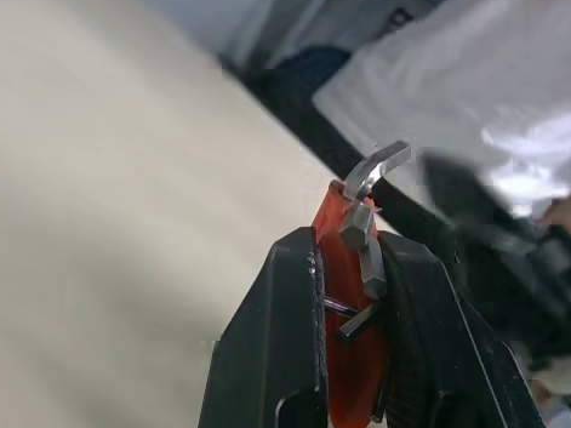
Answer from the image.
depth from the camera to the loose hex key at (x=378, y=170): 4.0 inches
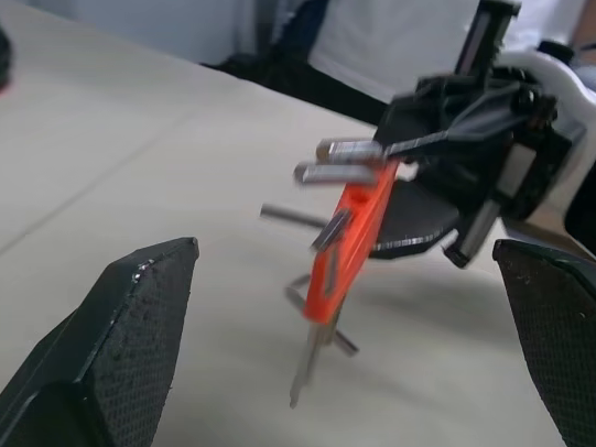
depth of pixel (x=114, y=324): 2.5 inches
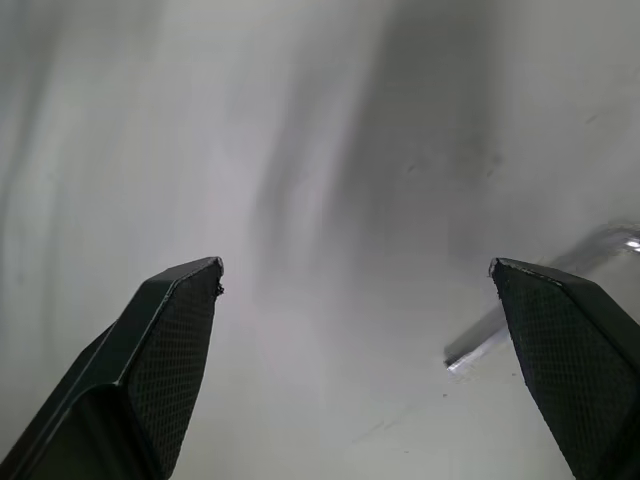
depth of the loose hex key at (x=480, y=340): 4.8 inches
